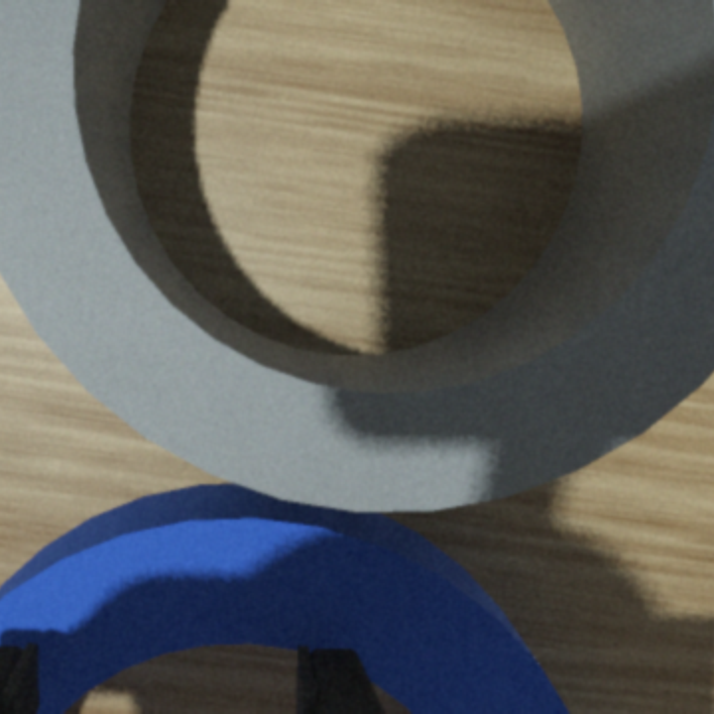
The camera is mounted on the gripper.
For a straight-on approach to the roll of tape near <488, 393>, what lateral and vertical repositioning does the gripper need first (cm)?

4.1 right; 4.5 up

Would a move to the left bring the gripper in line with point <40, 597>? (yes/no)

Yes.

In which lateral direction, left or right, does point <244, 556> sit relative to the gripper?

right

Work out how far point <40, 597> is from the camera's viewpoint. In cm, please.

14.3

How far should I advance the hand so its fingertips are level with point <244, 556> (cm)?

0.5

